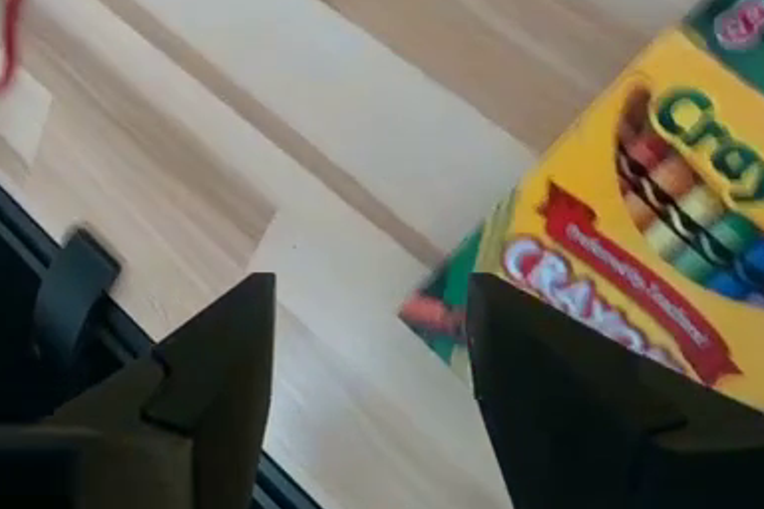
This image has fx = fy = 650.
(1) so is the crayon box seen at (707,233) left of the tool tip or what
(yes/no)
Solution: no
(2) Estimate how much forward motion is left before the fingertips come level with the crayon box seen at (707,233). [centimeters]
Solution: Looks like 2.5 cm.
